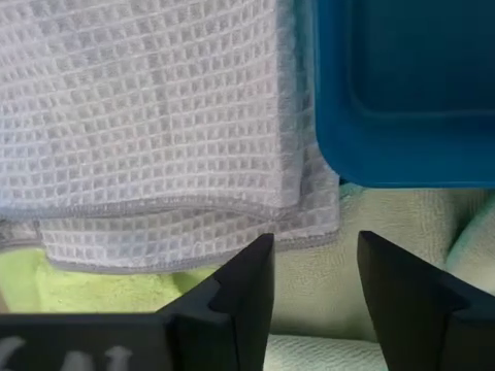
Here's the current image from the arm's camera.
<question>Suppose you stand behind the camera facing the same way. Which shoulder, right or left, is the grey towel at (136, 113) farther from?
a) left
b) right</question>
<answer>b</answer>
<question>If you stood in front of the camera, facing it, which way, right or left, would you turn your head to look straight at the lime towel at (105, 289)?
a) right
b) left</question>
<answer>a</answer>
